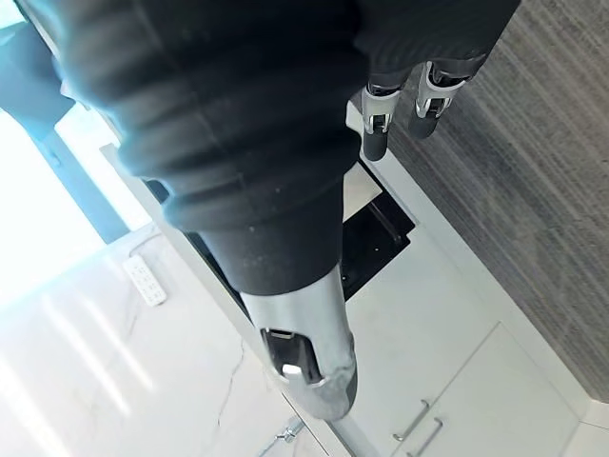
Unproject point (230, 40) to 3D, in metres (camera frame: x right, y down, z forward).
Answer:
(-0.010, -0.030, 0.043)

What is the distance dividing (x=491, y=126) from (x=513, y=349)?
784mm

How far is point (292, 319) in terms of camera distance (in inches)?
2.74

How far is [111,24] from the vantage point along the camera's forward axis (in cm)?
4.0

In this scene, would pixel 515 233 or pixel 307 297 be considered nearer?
pixel 307 297

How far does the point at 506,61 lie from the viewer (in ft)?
2.00

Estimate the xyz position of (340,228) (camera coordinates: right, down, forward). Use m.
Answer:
(0.011, -0.003, 0.072)

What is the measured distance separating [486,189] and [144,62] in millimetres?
929

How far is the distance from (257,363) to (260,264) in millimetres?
932

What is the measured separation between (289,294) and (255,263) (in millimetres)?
11

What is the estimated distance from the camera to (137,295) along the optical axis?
1214 mm

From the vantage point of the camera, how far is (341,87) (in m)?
0.05

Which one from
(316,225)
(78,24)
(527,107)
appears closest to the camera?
(78,24)

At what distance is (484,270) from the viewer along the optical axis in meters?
0.93

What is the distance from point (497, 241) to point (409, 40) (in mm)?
962

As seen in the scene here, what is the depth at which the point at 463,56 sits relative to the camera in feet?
0.27

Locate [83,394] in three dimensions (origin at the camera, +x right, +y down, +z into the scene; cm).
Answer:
(-79.7, 57.3, 106.2)

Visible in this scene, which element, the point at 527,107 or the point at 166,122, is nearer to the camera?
the point at 166,122

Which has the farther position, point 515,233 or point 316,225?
point 515,233

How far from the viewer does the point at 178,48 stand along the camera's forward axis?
0.137 ft

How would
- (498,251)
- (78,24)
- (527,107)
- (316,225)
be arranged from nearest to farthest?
(78,24)
(316,225)
(527,107)
(498,251)

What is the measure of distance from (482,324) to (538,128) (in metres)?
0.69

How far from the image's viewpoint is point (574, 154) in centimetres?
60.1
